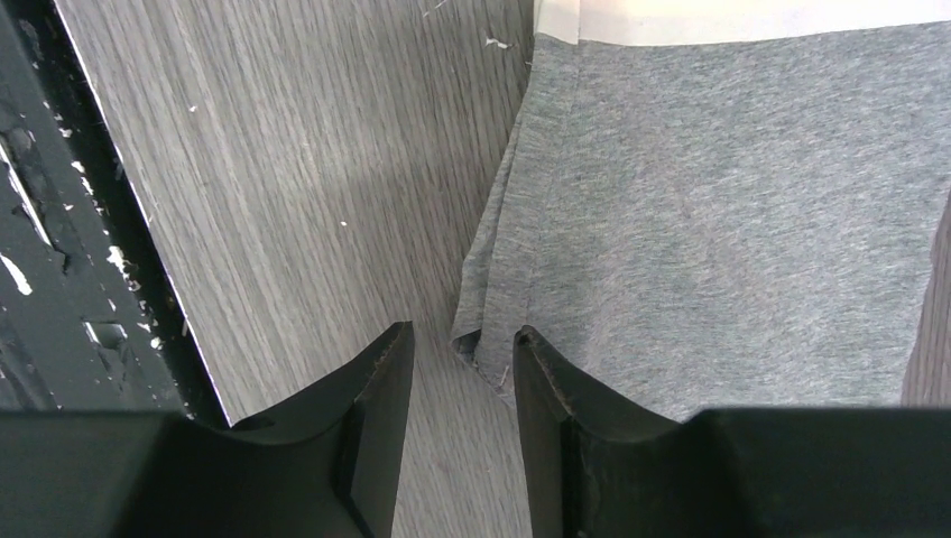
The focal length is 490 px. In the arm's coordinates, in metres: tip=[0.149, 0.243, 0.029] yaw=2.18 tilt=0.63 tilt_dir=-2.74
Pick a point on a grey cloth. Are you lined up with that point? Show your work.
Grey cloth: at (714, 210)
Spot straight below the gripper: (452, 313)
Error right in the image ≈ 0.090 m
Error up in the image ≈ 0.035 m
Image right, in the arm's axes = (cos(yaw), sin(yaw)) = (cos(2.18), sin(2.18)) = (-0.572, 0.820)
Image up, in the arm's axes = (-sin(yaw), cos(yaw)) = (-0.820, -0.572)
Move = error right * image right + error up * image up = 0.090 * (-0.572, 0.820) + 0.035 * (-0.820, -0.572) = (-0.080, 0.054) m
New position = tip + move = (0.149, 0.243) + (-0.080, 0.054) = (0.069, 0.297) m
Distance to move = sqrt((-0.080)^2 + 0.054^2) = 0.097 m
Lined up (within 0.02 m)? 0.097 >= 0.02, so no
